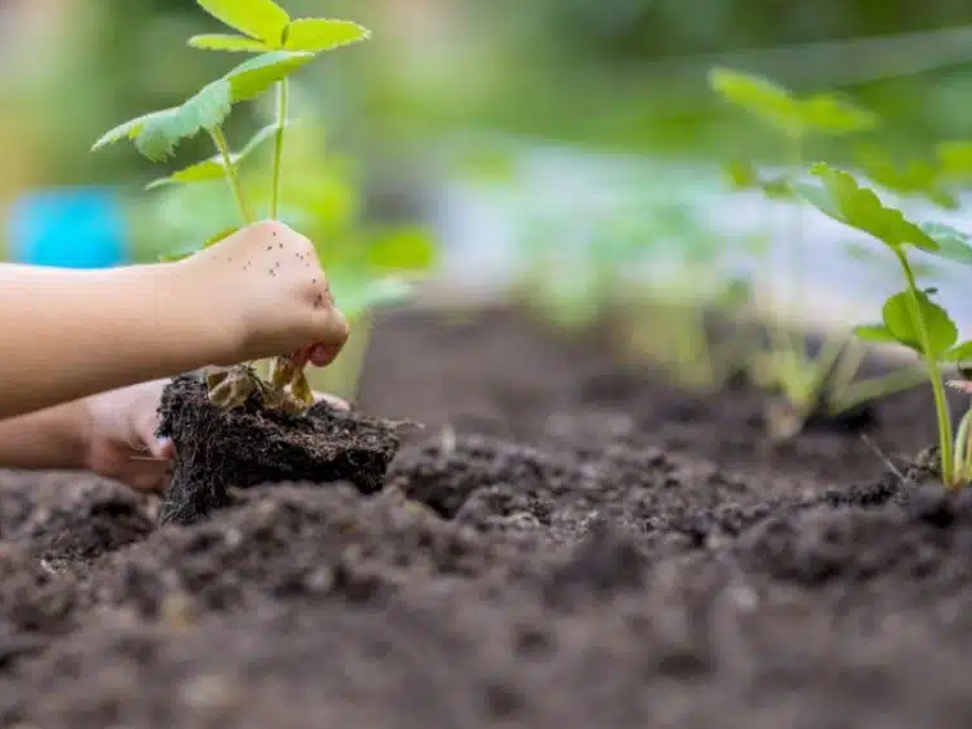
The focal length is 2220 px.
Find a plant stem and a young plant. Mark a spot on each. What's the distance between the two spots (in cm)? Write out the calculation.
Plant stem: pixel (931, 371), depth ~ 85.0 cm
Young plant: pixel (791, 352), depth ~ 131.4 cm
Offset across the image ~ 4.7 cm
Depth offset = 131.4 - 85.0 = 46.4 cm
Total distance = sqrt(offset across the image**2 + depth offset**2) = sqrt(4.7**2 + 46.4**2) = 46.6 cm
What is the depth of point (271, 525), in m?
0.713
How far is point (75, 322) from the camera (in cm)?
73.5
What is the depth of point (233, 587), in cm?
68.3
